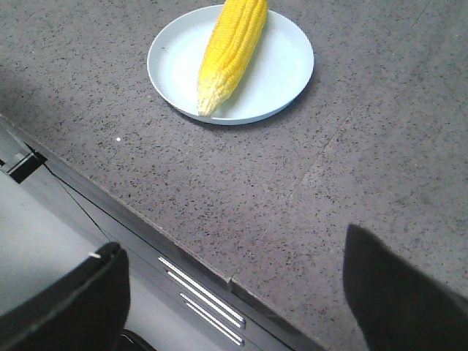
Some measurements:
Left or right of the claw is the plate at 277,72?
Right.

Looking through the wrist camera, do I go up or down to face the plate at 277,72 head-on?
Up.

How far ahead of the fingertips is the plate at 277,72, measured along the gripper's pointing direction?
Around 32.4 centimeters.

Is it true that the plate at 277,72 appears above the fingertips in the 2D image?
Yes.

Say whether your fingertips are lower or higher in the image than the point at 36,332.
Higher.

